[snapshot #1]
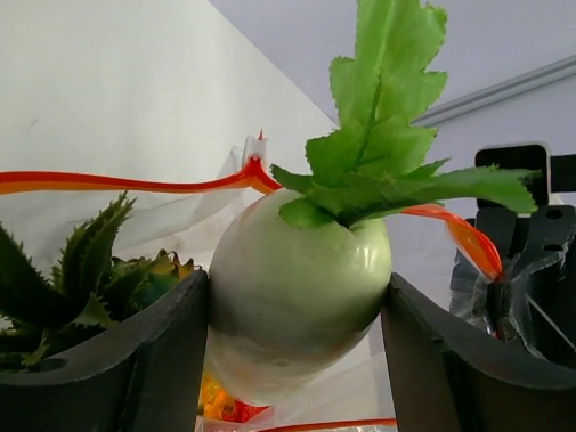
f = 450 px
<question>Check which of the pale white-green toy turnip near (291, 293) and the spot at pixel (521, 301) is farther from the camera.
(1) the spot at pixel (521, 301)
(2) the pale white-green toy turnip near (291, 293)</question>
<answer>1</answer>
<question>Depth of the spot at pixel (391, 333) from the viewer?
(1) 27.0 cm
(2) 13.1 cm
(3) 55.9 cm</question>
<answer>2</answer>
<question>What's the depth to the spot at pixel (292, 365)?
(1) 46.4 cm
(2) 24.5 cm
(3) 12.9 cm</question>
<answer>3</answer>
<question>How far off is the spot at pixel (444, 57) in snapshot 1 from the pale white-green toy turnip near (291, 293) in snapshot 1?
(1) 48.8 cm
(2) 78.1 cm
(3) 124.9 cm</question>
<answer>2</answer>
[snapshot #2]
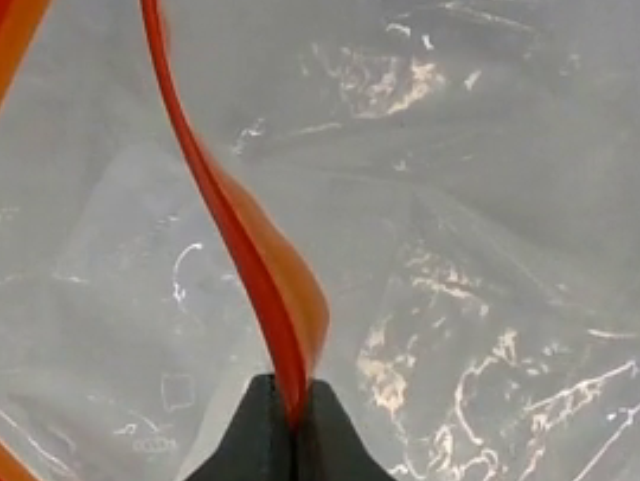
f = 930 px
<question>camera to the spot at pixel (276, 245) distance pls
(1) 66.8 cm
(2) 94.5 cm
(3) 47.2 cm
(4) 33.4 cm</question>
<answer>4</answer>
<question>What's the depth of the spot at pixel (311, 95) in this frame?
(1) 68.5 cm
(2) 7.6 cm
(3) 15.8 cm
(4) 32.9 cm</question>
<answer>4</answer>
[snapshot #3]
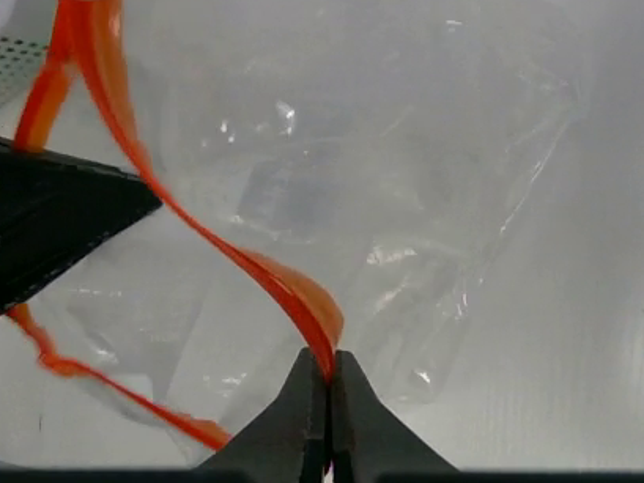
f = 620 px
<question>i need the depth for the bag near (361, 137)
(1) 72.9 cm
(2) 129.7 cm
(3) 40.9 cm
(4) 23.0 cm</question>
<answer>3</answer>
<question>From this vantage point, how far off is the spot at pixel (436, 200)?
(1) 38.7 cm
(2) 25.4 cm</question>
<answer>1</answer>
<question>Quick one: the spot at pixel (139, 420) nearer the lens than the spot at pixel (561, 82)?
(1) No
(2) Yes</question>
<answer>1</answer>
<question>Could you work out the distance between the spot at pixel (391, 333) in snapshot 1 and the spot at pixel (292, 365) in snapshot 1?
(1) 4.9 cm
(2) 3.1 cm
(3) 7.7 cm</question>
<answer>2</answer>
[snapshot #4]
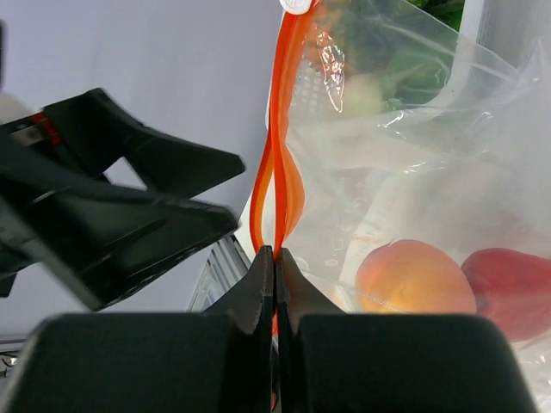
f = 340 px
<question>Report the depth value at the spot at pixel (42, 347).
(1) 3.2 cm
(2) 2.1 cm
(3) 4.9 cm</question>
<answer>1</answer>
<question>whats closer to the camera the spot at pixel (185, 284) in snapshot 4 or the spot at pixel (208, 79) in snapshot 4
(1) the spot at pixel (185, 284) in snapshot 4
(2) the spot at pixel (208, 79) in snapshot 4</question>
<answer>2</answer>
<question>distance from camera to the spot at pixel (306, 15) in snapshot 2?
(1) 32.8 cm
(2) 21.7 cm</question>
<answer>1</answer>
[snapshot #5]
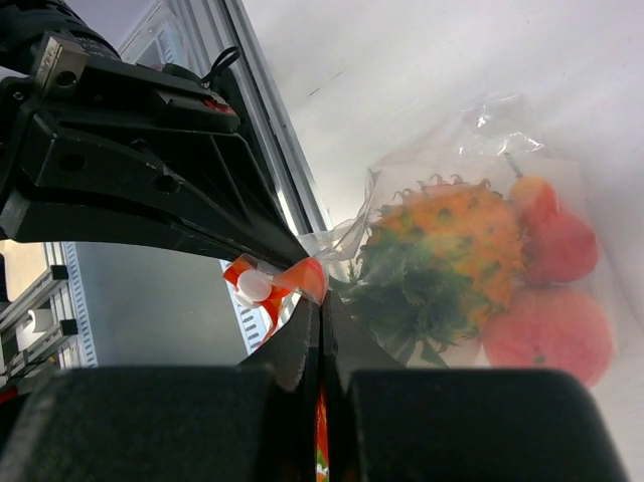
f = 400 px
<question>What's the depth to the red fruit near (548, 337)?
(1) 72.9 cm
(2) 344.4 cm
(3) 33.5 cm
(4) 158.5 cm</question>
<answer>3</answer>
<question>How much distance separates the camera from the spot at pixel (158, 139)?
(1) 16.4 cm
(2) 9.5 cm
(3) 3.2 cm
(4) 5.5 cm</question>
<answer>1</answer>
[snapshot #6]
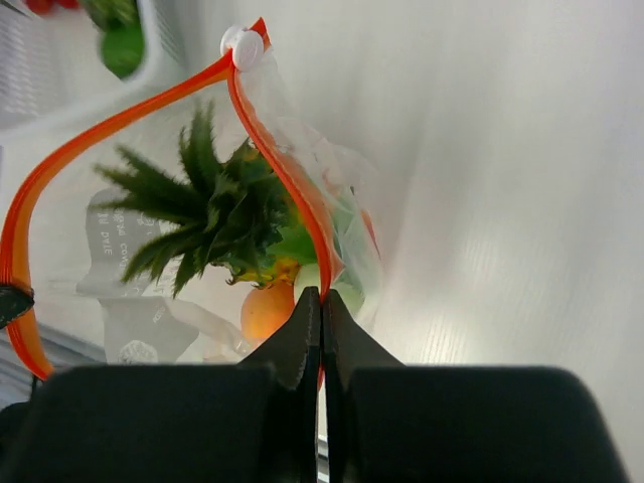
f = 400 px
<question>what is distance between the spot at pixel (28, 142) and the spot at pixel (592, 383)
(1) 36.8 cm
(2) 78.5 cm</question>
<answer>2</answer>
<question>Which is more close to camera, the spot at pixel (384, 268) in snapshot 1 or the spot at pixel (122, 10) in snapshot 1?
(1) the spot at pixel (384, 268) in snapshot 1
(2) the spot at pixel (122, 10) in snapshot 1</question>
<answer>1</answer>
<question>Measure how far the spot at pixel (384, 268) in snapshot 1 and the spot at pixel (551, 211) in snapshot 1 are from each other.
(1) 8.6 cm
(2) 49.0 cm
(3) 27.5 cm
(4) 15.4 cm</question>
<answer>4</answer>
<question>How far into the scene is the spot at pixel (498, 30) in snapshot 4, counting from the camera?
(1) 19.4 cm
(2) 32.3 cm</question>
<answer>2</answer>
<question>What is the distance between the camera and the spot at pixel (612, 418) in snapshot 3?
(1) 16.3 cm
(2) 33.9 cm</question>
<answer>2</answer>
